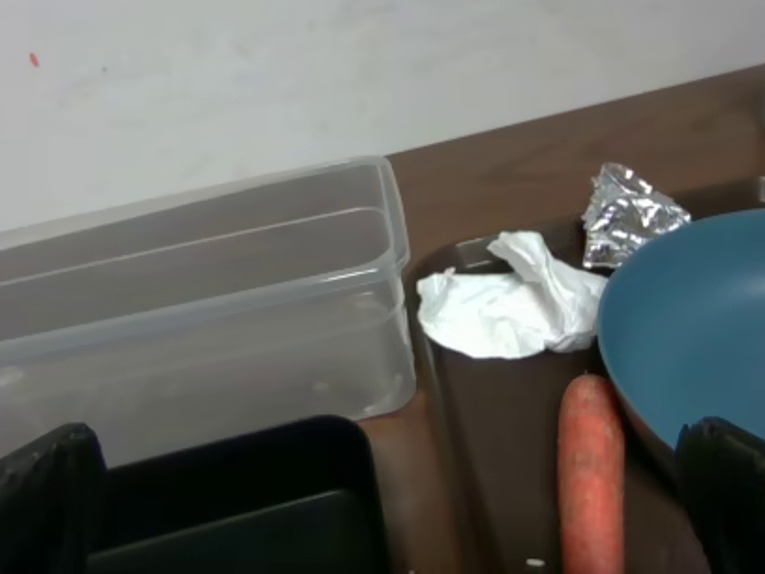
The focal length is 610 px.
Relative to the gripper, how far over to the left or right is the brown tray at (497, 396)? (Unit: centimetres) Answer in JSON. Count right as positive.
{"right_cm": 5.5}
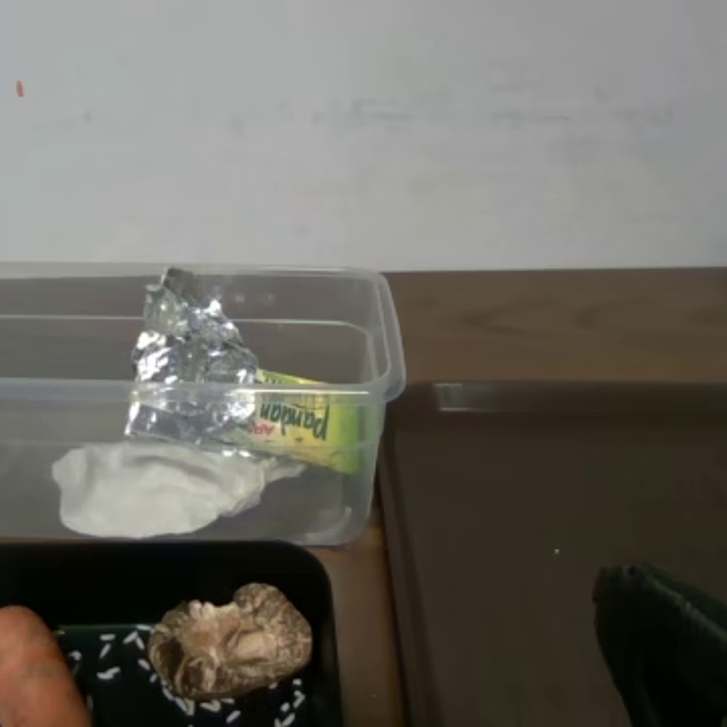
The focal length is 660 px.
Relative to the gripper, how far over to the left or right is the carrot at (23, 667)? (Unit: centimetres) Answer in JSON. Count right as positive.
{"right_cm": -9.6}
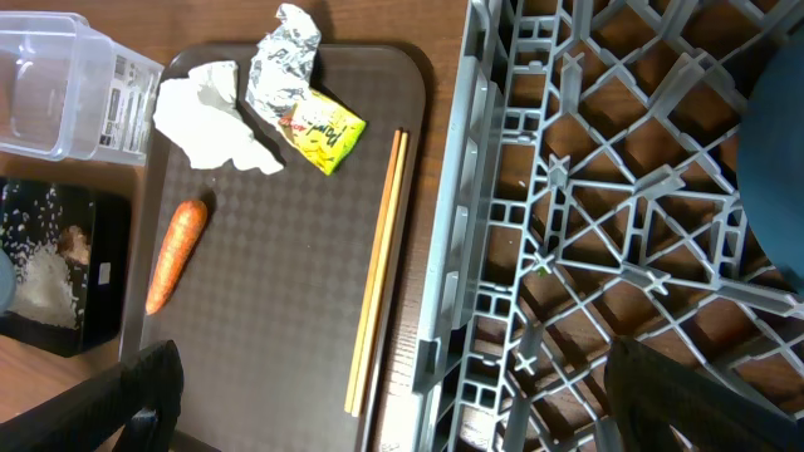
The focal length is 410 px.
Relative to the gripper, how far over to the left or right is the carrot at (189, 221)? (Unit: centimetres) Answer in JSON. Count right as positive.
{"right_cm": -20.3}
